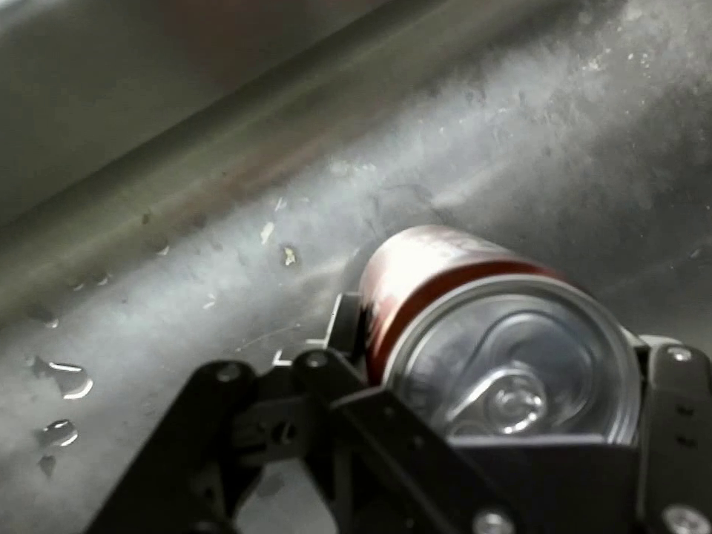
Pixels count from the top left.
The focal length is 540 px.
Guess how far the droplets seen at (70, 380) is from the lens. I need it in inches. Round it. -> It's 8 in away.
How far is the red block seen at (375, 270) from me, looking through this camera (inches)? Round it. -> This photo doesn't show any red block.
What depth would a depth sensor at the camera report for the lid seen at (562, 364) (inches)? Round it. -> Roughly 5 in.
